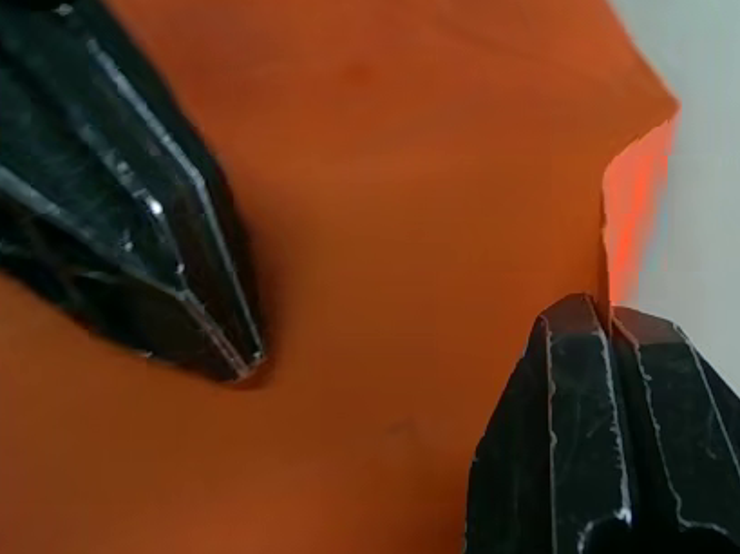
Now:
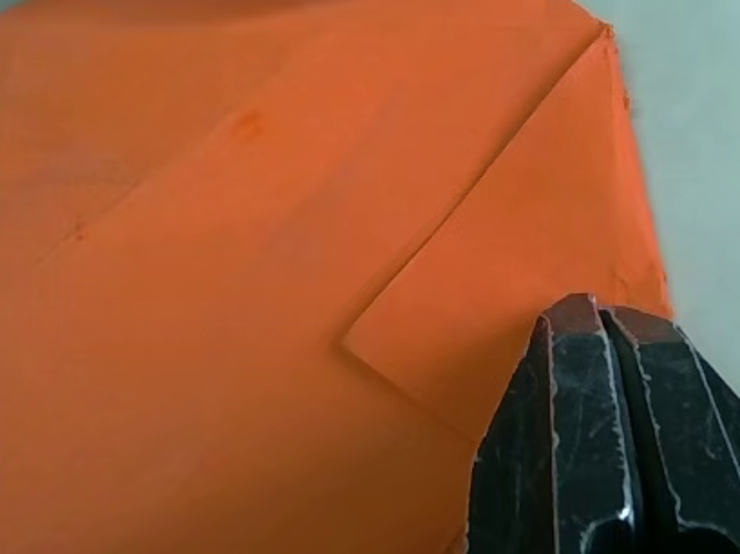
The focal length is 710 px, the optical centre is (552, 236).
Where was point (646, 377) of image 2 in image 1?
on the gripper
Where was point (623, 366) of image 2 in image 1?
on the gripper
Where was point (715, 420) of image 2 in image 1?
on the gripper
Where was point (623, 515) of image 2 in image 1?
on the gripper
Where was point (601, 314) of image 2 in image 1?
on the gripper
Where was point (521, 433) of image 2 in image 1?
on the gripper
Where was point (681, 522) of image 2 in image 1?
on the gripper
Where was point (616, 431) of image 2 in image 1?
on the gripper
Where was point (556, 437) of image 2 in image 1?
on the gripper
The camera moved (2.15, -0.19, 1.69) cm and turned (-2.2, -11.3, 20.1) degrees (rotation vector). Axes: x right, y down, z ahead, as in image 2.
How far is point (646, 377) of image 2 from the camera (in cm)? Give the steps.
Match in image 1: it moves with the camera, so can't triangulate
Depth ≈ 7.1 cm
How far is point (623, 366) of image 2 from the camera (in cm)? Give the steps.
Match in image 1: it moves with the camera, so can't triangulate
Depth ≈ 7.6 cm
